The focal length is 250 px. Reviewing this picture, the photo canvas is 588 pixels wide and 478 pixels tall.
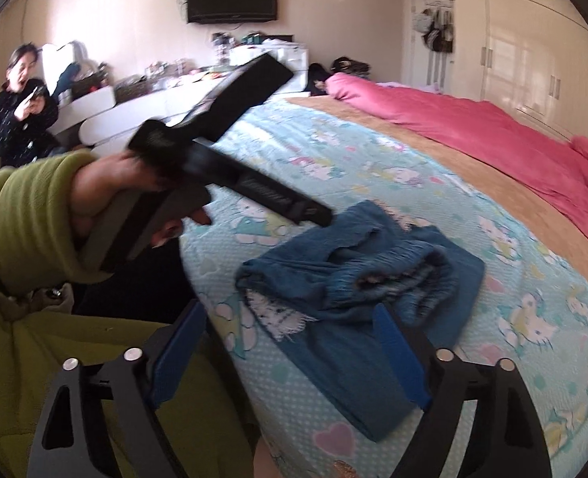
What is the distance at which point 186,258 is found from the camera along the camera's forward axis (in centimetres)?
31.3

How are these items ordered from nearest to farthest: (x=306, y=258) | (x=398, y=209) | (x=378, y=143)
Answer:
(x=306, y=258) < (x=398, y=209) < (x=378, y=143)

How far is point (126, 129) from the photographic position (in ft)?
3.794

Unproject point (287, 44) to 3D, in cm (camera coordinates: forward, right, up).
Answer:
(145.3, -3.9, 149.1)

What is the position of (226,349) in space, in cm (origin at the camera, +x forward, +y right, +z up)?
(23.0, -6.9, -11.5)

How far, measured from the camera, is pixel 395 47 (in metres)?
2.399

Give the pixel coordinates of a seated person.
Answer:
(20, 111)

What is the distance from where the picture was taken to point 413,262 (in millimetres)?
184

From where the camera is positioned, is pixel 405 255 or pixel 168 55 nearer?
pixel 405 255

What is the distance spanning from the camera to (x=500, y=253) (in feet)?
0.929

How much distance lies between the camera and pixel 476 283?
0.707 feet

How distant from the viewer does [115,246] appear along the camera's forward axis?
15.5 cm

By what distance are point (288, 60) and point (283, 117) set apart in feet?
4.035

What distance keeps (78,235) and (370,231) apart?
265mm

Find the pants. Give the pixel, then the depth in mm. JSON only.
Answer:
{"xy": [356, 296], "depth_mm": 173}

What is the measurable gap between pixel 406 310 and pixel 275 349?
0.381 feet

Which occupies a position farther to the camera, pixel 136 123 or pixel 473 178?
pixel 136 123

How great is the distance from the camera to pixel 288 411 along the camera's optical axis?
0.546ft

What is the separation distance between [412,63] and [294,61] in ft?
7.376
